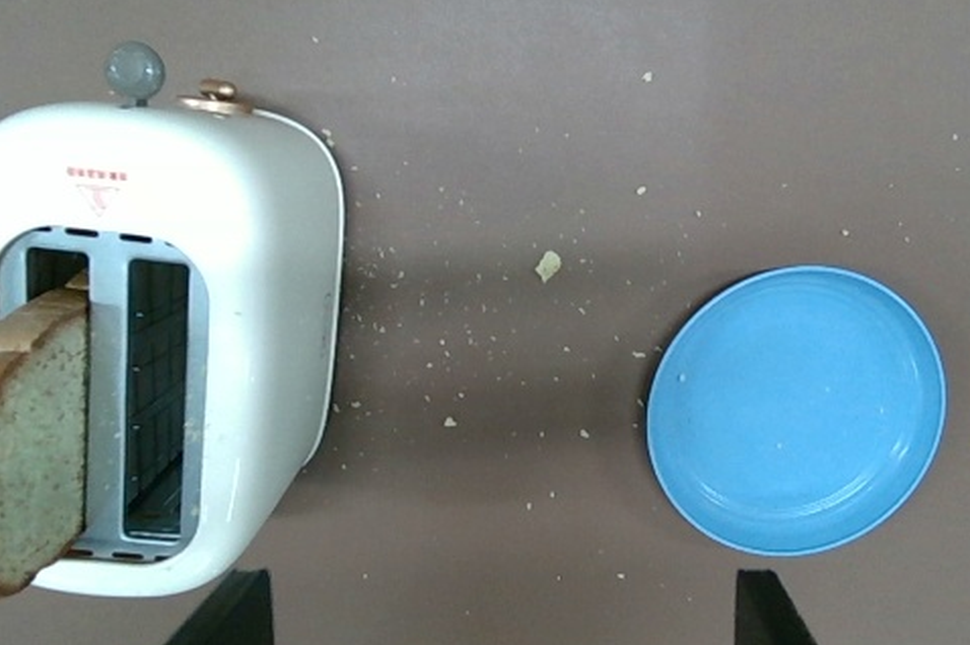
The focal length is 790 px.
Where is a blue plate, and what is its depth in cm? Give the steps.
Position in the image: (800, 392)
Opposite edges: (648, 410), (944, 410)
Size in the image = 944 − 648 = 296 px
Real size ≈ 19.9 cm
Depth = focal length × real size ÷ size in the image = 790 × 19.9 ÷ 296 = 53.1 cm
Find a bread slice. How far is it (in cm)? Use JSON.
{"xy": [3, 426], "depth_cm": 27.9}
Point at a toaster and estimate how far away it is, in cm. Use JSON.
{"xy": [199, 213], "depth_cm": 32.4}
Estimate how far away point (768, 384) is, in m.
0.527
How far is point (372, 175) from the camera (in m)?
0.487
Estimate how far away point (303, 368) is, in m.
0.420
